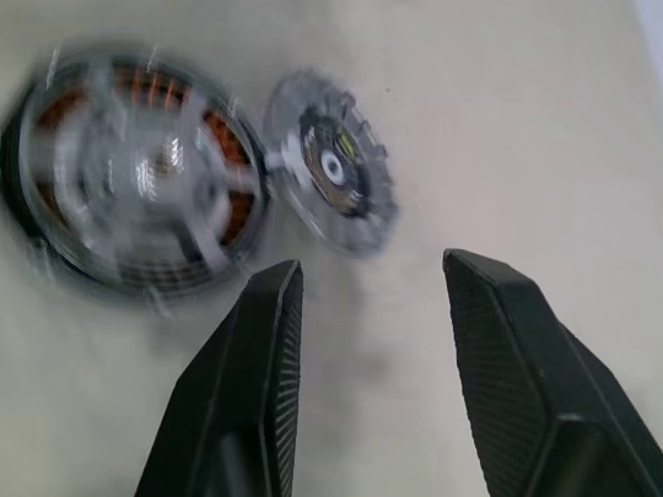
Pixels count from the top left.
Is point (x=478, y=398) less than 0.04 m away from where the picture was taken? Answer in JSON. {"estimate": false}
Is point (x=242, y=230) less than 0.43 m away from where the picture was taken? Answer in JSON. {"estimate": true}
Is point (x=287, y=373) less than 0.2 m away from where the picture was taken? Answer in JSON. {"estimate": true}
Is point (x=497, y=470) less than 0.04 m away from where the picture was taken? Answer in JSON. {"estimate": false}
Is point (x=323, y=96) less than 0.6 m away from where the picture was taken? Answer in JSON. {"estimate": true}
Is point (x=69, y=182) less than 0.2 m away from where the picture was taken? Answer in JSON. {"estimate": true}
